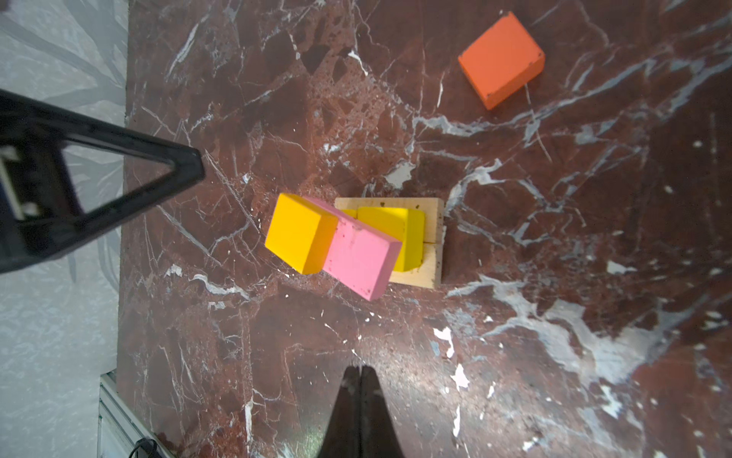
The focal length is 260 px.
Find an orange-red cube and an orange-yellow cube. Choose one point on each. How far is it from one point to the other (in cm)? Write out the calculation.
Orange-red cube: at (500, 59), depth ~ 13.3 cm
Orange-yellow cube: at (296, 234), depth ~ 12.5 cm
Difference in the image plane ~ 13.4 cm
Depth difference = 13.3 - 12.5 = 0.8 cm
Total distance = sqrt(difference in the image plane**2 + depth difference**2) = sqrt(13.4**2 + 0.8**2) = 13.4 cm
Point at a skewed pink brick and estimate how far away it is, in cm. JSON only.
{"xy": [360, 258], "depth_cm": 12.3}
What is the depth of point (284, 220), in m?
0.13
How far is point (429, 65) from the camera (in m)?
0.17
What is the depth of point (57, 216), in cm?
11.3
